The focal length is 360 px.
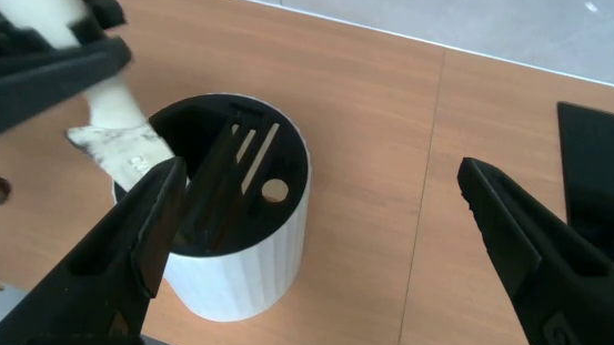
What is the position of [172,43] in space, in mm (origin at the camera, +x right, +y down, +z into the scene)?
(-247, -237, 661)

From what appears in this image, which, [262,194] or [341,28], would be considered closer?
[262,194]

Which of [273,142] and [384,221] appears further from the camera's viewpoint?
[384,221]

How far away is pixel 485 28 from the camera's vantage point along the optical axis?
1.967 feet

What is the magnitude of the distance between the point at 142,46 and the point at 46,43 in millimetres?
519

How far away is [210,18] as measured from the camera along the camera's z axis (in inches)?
26.86

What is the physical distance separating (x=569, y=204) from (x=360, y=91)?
34.9 cm

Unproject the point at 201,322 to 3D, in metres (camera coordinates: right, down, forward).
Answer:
(-0.119, 0.169, 0.403)

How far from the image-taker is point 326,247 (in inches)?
18.32

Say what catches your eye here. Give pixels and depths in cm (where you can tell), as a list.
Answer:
- utensil (111, 117)
- holder (227, 253): 26.6 cm

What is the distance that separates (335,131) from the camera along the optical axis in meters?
0.57

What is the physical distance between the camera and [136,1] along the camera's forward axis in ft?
2.30

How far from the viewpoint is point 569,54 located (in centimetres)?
60.9

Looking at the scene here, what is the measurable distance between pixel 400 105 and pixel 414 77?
6.3 centimetres

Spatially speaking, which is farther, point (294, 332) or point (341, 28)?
point (341, 28)

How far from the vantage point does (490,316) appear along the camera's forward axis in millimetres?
435

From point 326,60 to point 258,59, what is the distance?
122 mm

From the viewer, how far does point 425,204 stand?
516 millimetres
